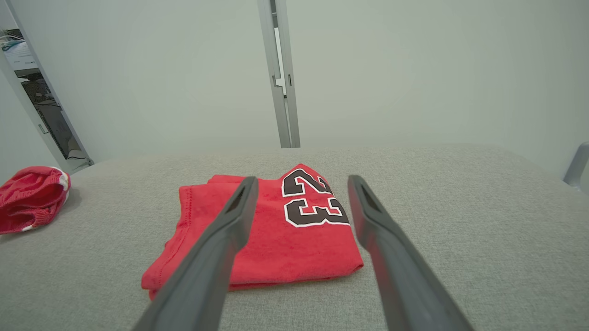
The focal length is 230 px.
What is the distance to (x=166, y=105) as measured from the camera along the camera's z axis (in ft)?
2.93

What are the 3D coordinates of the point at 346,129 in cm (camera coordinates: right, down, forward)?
(18.8, -12.4, 81.0)

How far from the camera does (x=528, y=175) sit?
13.99 inches

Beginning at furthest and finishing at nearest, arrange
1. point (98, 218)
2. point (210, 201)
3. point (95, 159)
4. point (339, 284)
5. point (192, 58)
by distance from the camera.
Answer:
point (95, 159) > point (192, 58) > point (98, 218) > point (210, 201) > point (339, 284)

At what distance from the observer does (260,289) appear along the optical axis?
230mm

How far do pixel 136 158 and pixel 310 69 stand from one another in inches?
22.57

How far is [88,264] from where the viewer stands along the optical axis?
0.932 feet

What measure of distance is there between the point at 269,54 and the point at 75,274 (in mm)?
707

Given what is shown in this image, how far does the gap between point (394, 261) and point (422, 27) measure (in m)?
0.77

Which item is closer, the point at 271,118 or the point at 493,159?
the point at 493,159

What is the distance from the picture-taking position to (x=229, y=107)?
2.787 ft

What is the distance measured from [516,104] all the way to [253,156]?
812 mm

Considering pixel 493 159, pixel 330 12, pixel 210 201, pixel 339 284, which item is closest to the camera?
pixel 339 284

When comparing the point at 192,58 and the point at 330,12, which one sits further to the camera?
the point at 192,58

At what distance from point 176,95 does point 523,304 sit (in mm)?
1019

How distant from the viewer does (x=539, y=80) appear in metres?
0.63

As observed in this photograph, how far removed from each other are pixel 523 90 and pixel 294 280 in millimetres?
880

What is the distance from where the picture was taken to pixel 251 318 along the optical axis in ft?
0.69

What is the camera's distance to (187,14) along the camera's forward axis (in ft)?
2.37

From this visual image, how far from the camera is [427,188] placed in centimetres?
33.9

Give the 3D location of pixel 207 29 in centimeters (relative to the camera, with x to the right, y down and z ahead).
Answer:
(-28.3, -44.4, 73.3)

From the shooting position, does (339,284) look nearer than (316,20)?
Yes

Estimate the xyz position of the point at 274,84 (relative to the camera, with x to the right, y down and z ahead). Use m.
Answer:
(-0.069, -0.275, 0.782)
